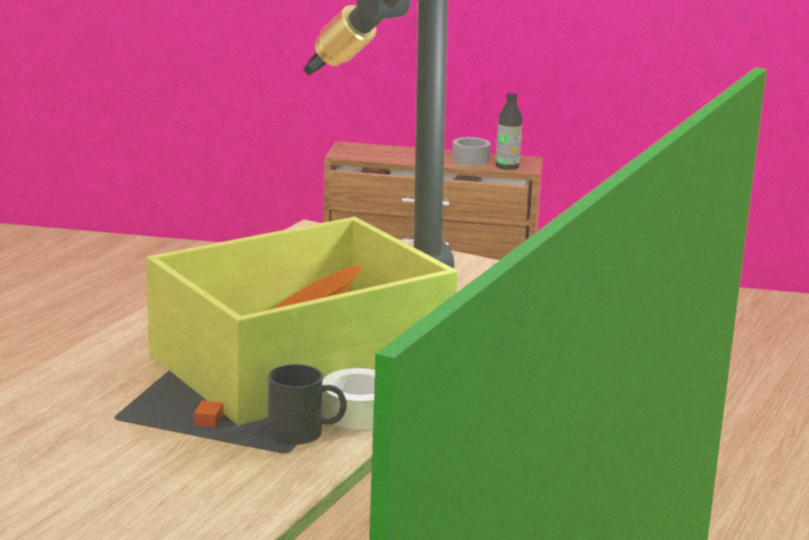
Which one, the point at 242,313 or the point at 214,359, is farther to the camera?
the point at 242,313

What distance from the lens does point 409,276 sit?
8.296ft

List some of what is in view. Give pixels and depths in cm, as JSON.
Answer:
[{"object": "block", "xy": [208, 413], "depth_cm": 225.9}]

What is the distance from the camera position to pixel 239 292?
8.376ft

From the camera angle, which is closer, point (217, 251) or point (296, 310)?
point (296, 310)

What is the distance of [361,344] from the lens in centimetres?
236.4

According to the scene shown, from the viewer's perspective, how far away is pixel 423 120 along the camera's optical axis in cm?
256.4

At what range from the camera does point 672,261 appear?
230.6 centimetres

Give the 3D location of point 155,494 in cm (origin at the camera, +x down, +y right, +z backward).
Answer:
(30.5, -34.0, -207.8)

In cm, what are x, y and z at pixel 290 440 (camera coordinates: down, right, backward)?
(24.9, -16.7, -222.1)

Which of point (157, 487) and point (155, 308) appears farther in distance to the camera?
point (155, 308)

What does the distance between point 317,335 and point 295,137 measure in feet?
9.458

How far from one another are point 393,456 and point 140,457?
30.47 inches

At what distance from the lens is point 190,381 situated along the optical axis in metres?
2.387

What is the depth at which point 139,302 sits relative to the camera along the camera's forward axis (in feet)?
15.662

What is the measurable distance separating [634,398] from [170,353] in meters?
0.737

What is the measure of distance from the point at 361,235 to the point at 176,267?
342mm

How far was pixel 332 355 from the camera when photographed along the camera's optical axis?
2.336 meters
